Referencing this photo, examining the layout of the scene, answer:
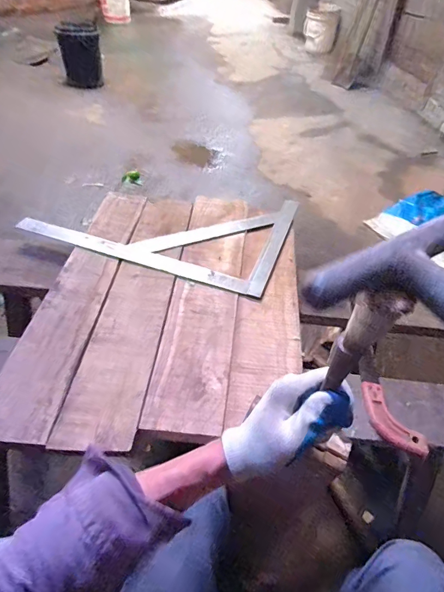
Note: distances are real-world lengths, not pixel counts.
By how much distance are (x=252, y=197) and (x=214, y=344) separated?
1.499m

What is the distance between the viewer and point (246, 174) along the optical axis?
217.8cm

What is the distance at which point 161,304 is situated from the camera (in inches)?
30.47

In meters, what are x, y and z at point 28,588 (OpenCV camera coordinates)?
(-0.156, 0.237, 0.309)

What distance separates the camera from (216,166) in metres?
2.290

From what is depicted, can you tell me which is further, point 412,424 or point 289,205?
point 289,205

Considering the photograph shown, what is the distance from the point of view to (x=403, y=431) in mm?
623

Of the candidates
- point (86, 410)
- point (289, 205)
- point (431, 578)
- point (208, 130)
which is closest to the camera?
point (431, 578)

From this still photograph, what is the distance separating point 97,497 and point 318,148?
233.2 centimetres

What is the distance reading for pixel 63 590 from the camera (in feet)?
1.040

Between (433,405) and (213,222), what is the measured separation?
652 millimetres

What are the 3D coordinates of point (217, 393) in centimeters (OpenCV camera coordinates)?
(-0.6, 16.7, 64.5)

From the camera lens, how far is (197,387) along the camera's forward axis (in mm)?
651

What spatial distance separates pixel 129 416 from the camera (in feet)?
2.012

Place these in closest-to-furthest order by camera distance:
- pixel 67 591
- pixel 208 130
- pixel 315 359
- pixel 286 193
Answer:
pixel 67 591 → pixel 315 359 → pixel 286 193 → pixel 208 130

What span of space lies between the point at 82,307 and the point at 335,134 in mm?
2171

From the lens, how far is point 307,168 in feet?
7.141

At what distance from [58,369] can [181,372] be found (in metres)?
0.213

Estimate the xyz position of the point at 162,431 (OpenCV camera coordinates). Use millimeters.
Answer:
(-94, 217, 601)

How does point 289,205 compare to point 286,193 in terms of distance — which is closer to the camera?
point 289,205

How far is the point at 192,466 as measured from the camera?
1.155ft

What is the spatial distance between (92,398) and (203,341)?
0.702 feet
